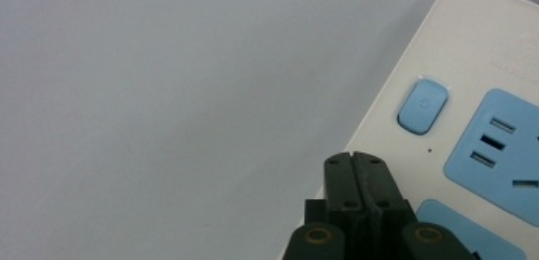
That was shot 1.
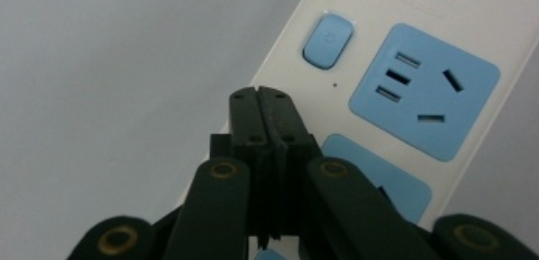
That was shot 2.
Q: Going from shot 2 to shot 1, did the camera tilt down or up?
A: up
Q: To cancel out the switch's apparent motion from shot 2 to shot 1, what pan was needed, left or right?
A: right
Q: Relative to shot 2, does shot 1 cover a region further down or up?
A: up
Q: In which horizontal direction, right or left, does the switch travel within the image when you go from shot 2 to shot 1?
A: right
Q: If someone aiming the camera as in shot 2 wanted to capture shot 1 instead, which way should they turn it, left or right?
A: left
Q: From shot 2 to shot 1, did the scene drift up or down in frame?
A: down
